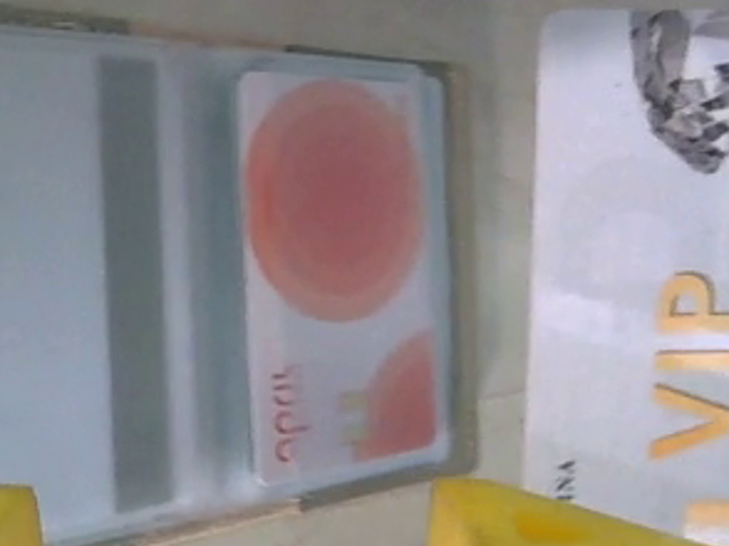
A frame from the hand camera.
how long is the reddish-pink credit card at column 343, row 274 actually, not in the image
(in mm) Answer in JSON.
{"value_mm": 86}
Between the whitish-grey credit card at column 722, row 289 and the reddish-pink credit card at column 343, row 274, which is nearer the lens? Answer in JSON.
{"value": "whitish-grey credit card"}
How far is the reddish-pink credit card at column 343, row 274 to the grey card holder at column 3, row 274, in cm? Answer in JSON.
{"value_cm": 7.9}
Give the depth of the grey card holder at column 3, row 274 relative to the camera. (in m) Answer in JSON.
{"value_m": 0.172}
